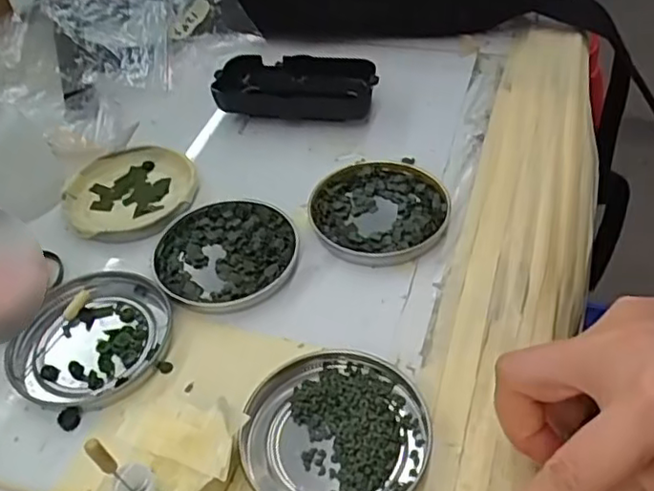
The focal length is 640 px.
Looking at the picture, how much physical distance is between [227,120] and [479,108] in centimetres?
17.5

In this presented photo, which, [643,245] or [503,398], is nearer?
[503,398]

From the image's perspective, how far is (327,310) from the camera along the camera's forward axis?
326 mm

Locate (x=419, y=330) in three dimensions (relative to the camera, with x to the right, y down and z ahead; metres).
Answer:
(0.046, 0.042, 0.313)

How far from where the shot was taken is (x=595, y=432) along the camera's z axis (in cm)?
21.5

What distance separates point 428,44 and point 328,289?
0.259 m

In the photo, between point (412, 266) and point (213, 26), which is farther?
point (213, 26)

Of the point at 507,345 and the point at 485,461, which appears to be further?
the point at 507,345

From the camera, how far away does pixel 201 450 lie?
241 millimetres

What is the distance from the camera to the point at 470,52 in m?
0.494

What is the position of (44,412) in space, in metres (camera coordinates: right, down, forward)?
(-0.131, 0.077, 0.296)

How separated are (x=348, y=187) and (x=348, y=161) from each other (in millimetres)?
32

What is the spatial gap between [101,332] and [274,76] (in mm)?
231

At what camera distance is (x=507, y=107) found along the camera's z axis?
432mm

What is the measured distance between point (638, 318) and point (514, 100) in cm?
23.7

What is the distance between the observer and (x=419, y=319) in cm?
31.8

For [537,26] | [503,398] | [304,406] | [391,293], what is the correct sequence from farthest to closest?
[537,26] > [391,293] > [304,406] > [503,398]

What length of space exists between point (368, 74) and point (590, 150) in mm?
156

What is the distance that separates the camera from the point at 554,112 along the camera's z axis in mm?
415

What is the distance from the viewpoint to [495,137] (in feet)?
1.339

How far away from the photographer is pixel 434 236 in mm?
348

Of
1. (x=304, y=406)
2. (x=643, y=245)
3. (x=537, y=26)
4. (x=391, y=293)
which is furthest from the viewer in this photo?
(x=643, y=245)

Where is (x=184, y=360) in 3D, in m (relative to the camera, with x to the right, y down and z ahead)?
(-0.069, 0.056, 0.311)
